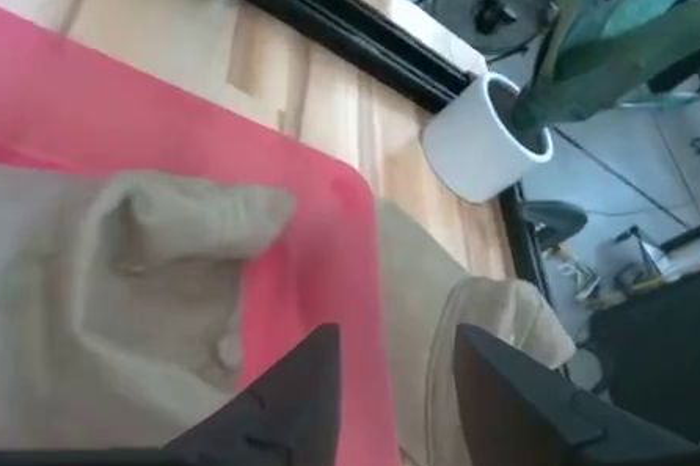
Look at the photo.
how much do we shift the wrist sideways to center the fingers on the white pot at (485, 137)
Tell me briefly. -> I'd say 9.8 cm to the right.
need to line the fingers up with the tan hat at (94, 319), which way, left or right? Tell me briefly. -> Pretty sure it's left.
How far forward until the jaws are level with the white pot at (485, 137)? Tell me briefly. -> 33.9 cm more.
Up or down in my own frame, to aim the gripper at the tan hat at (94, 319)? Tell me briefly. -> The gripper should go down.
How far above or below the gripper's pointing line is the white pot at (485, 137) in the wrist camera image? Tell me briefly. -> Offset is 0.3 cm up.
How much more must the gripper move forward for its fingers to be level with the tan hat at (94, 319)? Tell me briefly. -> The tan hat at (94, 319): 6.6 cm.
